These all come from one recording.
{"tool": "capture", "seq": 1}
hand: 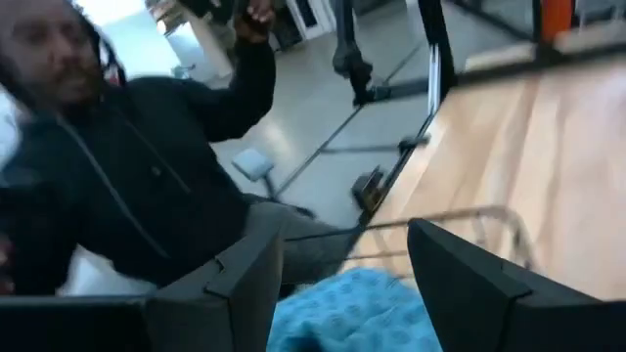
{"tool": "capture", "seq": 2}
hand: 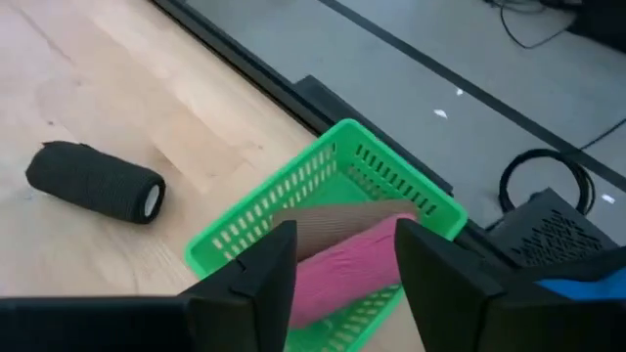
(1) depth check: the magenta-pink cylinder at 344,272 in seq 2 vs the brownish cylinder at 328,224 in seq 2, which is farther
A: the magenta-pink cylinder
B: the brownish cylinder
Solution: B: the brownish cylinder
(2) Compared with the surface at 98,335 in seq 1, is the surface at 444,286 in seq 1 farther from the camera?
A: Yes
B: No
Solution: A: Yes
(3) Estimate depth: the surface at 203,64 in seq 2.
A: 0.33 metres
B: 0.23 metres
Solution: A: 0.33 metres
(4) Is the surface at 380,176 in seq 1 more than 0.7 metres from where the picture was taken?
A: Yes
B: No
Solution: B: No
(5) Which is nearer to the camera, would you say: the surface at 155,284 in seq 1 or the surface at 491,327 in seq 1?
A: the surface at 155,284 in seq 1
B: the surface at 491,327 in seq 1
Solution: B: the surface at 491,327 in seq 1
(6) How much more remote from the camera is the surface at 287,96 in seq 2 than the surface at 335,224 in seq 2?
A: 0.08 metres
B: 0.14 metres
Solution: A: 0.08 metres
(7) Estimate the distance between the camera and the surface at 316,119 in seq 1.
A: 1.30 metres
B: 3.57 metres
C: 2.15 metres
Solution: B: 3.57 metres
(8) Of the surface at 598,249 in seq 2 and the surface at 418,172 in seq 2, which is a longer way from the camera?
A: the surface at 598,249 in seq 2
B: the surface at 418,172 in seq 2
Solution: A: the surface at 598,249 in seq 2
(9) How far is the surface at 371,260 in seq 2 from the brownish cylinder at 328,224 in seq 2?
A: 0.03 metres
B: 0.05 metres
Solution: B: 0.05 metres
